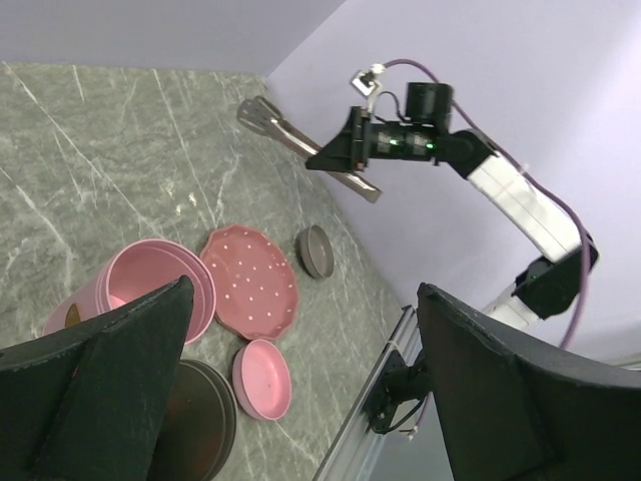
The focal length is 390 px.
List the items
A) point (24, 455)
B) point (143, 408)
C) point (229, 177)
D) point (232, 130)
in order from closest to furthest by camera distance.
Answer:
point (24, 455), point (143, 408), point (229, 177), point (232, 130)

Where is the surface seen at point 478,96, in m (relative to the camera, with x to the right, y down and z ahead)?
(0.337, -0.310, 0.825)

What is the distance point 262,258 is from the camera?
2.243ft

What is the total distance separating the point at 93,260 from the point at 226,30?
49.9 cm

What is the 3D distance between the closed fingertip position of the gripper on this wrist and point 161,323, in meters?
0.052

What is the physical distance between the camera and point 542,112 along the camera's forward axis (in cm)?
78.6

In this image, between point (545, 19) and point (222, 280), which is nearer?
point (222, 280)

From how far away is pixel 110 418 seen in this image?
0.305 ft

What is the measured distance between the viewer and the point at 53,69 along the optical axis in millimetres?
540

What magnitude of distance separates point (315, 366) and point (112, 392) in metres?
0.617

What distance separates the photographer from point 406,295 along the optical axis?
1.048m

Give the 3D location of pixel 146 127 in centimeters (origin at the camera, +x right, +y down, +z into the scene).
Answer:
(-27.6, -18.4, 62.3)

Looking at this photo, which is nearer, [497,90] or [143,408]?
[143,408]

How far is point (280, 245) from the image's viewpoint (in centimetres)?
75.4

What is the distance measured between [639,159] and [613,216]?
0.384ft

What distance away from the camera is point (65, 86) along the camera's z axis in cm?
54.4

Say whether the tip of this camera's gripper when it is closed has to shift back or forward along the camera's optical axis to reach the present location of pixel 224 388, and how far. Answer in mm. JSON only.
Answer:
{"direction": "forward", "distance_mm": 211}

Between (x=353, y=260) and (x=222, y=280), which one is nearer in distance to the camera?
(x=222, y=280)

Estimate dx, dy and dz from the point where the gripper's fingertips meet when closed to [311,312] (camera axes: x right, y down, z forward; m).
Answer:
(-0.008, 0.112, 0.586)

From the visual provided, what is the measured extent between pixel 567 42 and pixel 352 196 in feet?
1.790

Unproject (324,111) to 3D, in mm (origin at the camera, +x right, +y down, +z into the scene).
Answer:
(12, -328, 980)

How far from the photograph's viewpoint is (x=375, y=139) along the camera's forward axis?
61.0cm

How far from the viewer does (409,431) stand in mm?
803

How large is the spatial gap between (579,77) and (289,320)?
28.05 inches

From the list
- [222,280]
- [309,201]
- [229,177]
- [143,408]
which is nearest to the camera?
[143,408]

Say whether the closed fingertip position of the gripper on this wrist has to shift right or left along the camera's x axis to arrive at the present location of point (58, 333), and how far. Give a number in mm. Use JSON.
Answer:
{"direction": "left", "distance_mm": 57}

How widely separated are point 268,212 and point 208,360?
0.324 meters
